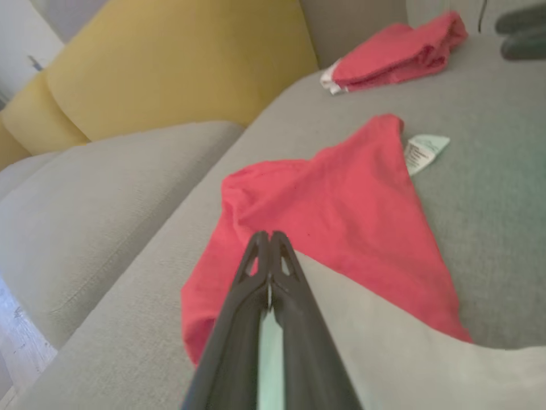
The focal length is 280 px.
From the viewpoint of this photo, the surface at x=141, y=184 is 0.530 m away.
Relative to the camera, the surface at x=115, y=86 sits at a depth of 0.876 m.
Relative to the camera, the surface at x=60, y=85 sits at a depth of 1.076 m.
